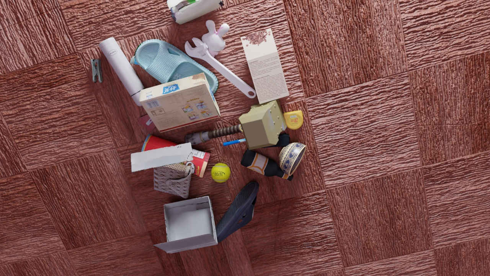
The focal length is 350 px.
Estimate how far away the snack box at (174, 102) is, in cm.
109.7
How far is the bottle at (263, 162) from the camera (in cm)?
118.6
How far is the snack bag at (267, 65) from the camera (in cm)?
108.5
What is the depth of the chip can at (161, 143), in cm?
116.9
